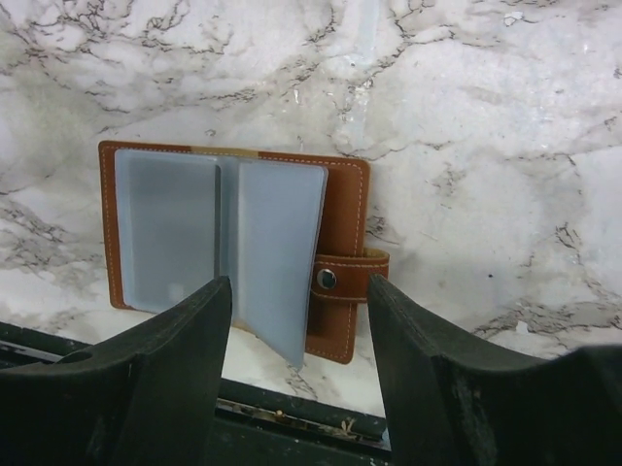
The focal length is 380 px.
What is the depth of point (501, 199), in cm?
18.3
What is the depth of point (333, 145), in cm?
19.4
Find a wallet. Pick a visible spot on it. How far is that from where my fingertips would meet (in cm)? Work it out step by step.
Where the fingertips would meet: pixel (298, 285), depth ≈ 14.9 cm
Wallet: pixel (273, 220), depth ≈ 19.2 cm
Ahead = object depth − fingertip depth = 19.2 − 14.9 = 4.3 cm
Right of the fingertips ≈ -1.4 cm
Down from the fingertips ≈ -2.7 cm
Straight-line distance = √(ahead² + right² + down²) = √(4.3² + (-1.4)² + (-2.7)²) = 5.3 cm
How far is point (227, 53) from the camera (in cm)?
19.5
